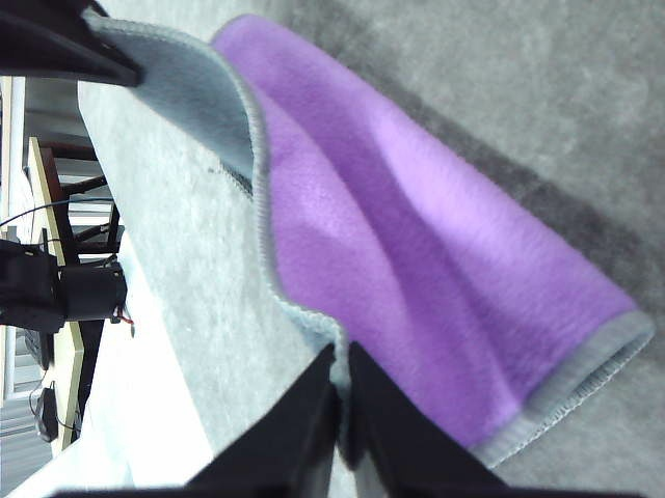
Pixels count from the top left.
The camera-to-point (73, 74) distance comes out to 171 mm.
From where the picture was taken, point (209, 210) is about 354 mm away.
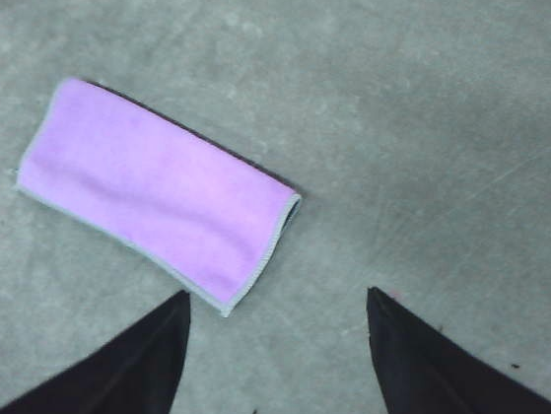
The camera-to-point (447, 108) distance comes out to 360 mm.
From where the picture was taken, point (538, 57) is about 357 mm away.
